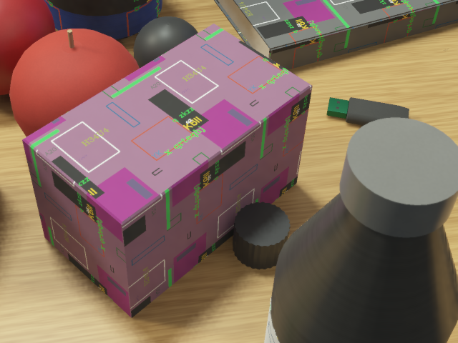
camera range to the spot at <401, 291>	8.1 inches
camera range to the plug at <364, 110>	18.1 inches
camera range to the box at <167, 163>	13.2 inches
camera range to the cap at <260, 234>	14.9 inches
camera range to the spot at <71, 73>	15.2 inches
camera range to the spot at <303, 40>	19.0 inches
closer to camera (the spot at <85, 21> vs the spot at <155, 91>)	the spot at <155, 91>
